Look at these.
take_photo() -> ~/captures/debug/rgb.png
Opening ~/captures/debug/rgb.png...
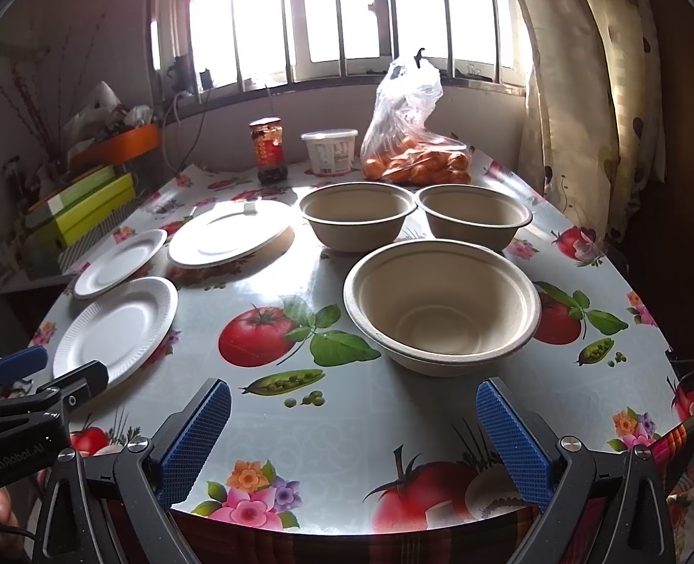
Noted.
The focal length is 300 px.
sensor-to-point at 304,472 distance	0.139 m.
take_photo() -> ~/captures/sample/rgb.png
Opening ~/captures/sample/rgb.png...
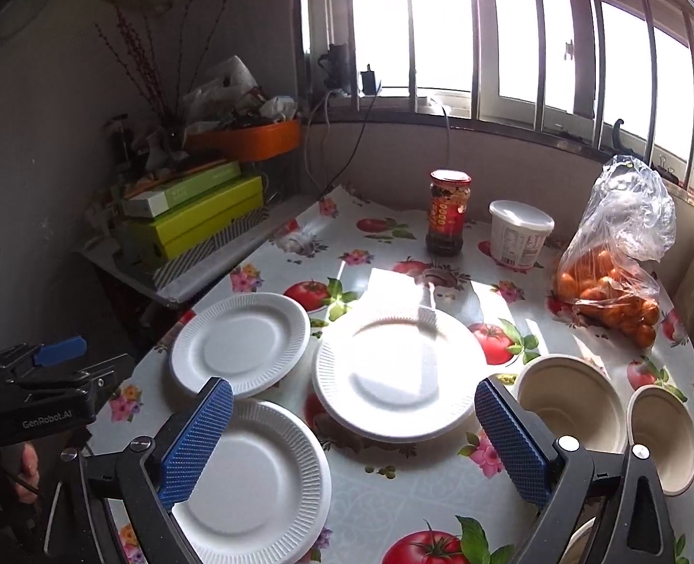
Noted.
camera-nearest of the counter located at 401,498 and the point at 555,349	The counter located at 401,498.
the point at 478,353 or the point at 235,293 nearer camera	The point at 478,353.
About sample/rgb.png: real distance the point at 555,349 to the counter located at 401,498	0.258 m.
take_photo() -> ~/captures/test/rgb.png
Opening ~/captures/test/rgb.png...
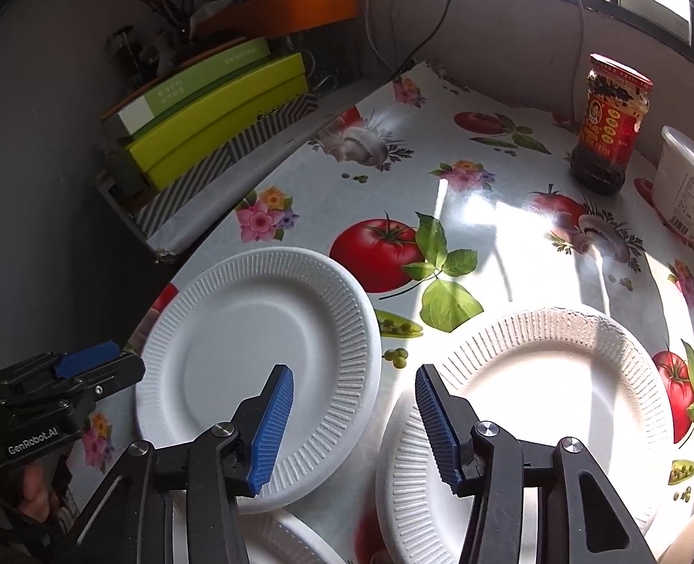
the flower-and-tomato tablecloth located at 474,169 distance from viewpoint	0.252 m.
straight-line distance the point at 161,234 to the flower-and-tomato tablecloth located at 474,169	0.349 m.
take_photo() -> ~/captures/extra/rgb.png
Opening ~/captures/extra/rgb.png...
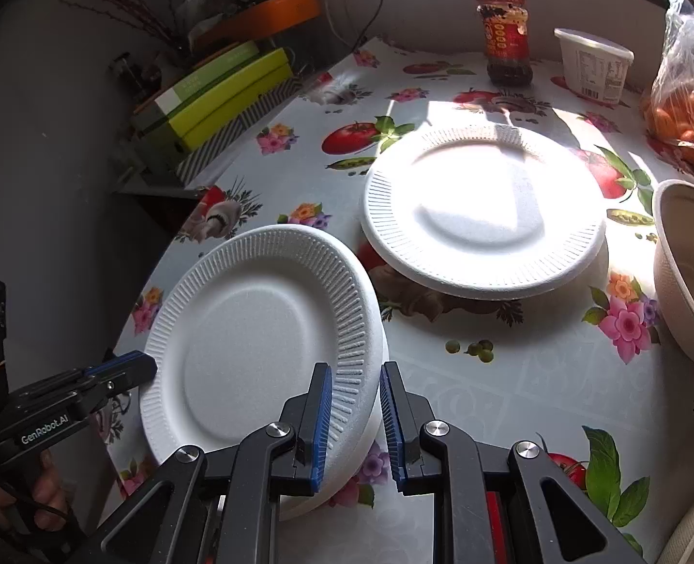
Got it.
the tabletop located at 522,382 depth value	0.123 m.
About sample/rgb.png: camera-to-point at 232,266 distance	0.544 m.
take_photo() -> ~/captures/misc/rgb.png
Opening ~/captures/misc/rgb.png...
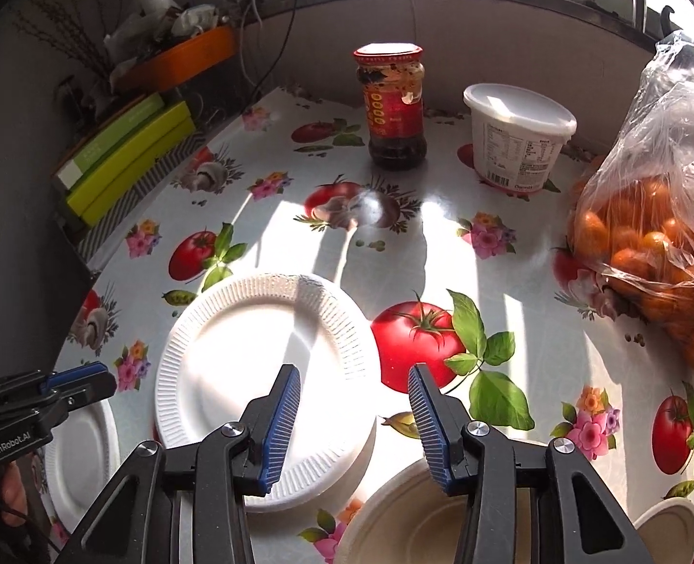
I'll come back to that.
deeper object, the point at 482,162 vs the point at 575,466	The point at 482,162.
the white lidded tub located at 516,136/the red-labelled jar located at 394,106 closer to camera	The white lidded tub.
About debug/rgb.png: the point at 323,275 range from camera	0.294 m.
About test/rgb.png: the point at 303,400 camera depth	0.156 m.
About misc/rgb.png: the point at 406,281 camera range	0.226 m.
